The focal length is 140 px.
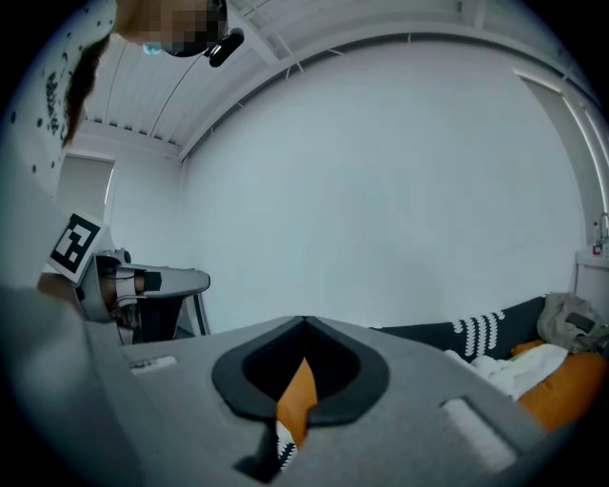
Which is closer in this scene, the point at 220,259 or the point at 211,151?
the point at 220,259

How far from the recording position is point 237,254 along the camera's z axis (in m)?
1.03

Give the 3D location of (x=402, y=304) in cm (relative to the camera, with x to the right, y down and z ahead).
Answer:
(44.2, 28.3, 56.6)

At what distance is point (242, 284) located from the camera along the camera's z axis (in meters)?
1.01

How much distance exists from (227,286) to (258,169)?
38.10 inches

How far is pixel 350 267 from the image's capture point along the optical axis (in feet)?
2.24

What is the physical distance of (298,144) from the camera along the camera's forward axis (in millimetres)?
818

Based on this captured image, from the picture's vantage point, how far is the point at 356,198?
67.2 cm

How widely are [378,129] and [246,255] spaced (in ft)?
3.74

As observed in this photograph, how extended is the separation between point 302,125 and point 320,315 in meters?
1.20

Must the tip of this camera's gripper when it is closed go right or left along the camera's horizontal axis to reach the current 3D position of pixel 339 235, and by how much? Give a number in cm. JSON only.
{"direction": "right", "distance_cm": 17.0}

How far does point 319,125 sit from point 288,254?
2.755 feet

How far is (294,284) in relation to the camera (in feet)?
2.68

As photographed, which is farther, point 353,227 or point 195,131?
point 195,131

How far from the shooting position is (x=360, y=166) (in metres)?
0.66

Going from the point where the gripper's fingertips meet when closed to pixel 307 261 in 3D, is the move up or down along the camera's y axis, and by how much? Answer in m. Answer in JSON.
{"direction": "down", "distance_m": 0.042}

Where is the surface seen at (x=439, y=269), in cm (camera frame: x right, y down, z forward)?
(58.7, 11.4, 49.8)

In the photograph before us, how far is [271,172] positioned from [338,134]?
1.602 feet

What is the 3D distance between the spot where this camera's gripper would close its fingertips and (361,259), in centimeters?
61.6

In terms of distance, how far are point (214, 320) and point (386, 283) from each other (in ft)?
5.14

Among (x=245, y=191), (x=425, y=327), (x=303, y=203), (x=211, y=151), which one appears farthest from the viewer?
(x=211, y=151)

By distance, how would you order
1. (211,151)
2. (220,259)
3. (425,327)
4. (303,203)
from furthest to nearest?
(211,151) > (220,259) > (303,203) > (425,327)

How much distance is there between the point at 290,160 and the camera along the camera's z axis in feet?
2.75

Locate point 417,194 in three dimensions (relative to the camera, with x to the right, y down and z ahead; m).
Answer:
(0.505, -0.226, 0.542)

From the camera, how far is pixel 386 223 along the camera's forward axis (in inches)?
23.98

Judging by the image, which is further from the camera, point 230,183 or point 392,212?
point 230,183

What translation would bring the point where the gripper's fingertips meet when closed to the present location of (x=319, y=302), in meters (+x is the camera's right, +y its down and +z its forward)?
(0.075, 0.269, 0.641)
